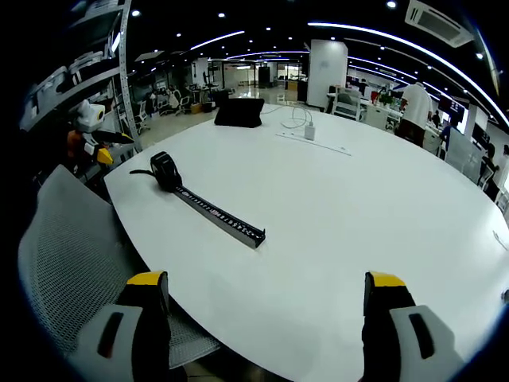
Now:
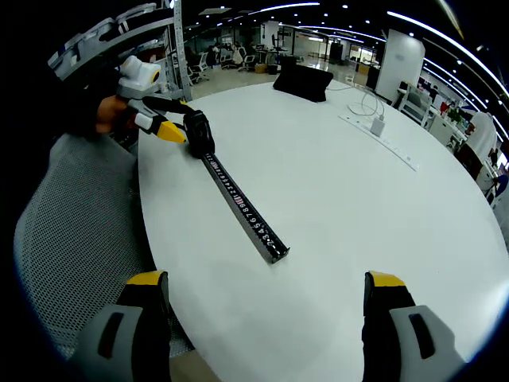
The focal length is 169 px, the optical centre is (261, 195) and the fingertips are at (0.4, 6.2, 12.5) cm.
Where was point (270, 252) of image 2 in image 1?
[252, 238]
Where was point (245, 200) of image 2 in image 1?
[219, 210]
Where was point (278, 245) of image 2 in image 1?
[255, 232]
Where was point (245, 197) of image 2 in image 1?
[218, 209]
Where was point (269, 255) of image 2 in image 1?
[252, 241]
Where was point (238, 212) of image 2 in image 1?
[217, 221]
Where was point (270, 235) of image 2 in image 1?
[247, 227]
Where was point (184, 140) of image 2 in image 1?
[154, 181]
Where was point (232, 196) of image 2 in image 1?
[208, 211]
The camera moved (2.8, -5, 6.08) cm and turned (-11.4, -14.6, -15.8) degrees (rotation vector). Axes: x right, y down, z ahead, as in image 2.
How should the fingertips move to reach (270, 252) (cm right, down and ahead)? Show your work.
Match in image 1: (252, 238)
Lens distortion: small
With the camera's turn undone = (252, 238) rotated by (11.4, 14.6, 15.8) degrees = (288, 206)
Shift in y = 206 - 252 = -46 px
Pixels from centre = 206 - 195 = 11 px
Depth = (focal length * move down - pixels from centre * move ahead) / shift = (169 * (-5) - 11 * 6.08) / (-46) = (-845 - 66.88) / (-46) = -911.88 / (-46) = 19.8 cm
Right of the camera: about 1.1 cm
Down from the camera: about 6.9 cm
From the fingertips = (right, down, depth) - fingertips = (1.1, 6.9, 19.8) - (0.4, 6.2, 12.5) = (0.7, 0.7, 7.3) cm
Would closing now pinch that exact spot? no
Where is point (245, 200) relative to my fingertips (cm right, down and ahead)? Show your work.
Match in image 1: (219, 210)
Lens distortion: small
With the camera's turn undone = (219, 210) rotated by (11.4, 14.6, 15.8) degrees = (265, 171)
Shift in y = 171 - 200 = -29 px
Pixels from centre = 171 - 195 = -24 px
Depth = (focal length * move down - pixels from centre * move ahead) / shift = (169 * (-5) - (-24) * 6.08) / (-29) = (-845 - (-145.92)) / (-29) = -699.08 / (-29) = 24.1 cm
Right of the camera = (x - centre x) * depth / focal length = (245 - 261) * 24.1 / 169 = -2.3 cm
Down from the camera = (y - centre y) * depth / focal length = (200 - 195) * 24.1 / 169 = 0.7 cm
From the fingertips = (right, down, depth) - fingertips = (-2.3, 0.7, 24.1) - (0.4, 6.2, 12.5) = (-2.7, -5.5, 11.6) cm
Would closing now pinch that exact spot? no
